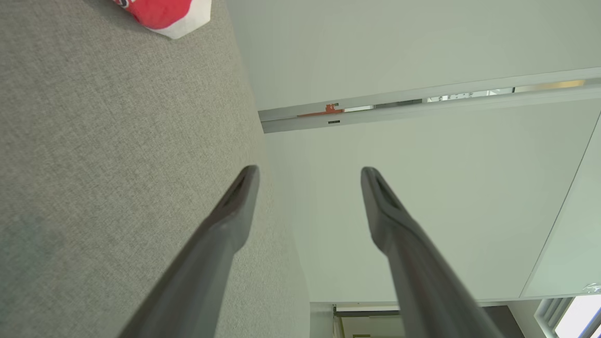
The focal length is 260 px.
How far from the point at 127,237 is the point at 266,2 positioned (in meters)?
0.62

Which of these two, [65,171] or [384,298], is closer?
[65,171]

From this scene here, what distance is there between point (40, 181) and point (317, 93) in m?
0.65

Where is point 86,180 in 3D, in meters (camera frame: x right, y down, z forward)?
(-0.119, 0.007, 0.136)

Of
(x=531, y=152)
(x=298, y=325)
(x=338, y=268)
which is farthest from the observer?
(x=338, y=268)

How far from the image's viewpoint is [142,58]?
175 millimetres

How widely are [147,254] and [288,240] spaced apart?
374 mm

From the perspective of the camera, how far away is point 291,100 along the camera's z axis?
2.356 ft

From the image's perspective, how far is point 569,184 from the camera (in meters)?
0.76

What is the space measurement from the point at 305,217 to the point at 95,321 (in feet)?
2.73

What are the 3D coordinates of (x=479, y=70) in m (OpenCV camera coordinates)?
(0.451, -0.248, 0.621)

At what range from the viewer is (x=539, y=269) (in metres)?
0.96

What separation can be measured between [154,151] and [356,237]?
901 mm

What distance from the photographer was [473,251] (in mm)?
950

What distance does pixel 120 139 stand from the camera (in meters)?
0.16

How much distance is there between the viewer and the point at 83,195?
0.14 m

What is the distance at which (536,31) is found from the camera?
21.96 inches

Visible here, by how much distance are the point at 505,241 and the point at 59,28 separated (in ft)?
4.00

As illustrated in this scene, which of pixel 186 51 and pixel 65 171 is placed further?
pixel 186 51

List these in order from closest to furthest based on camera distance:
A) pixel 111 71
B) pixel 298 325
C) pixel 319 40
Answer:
1. pixel 111 71
2. pixel 298 325
3. pixel 319 40

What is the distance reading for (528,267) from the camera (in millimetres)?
966

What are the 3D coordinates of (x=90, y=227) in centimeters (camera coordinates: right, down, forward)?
(-11.8, 3.3, 13.8)

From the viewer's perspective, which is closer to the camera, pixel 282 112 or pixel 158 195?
pixel 158 195
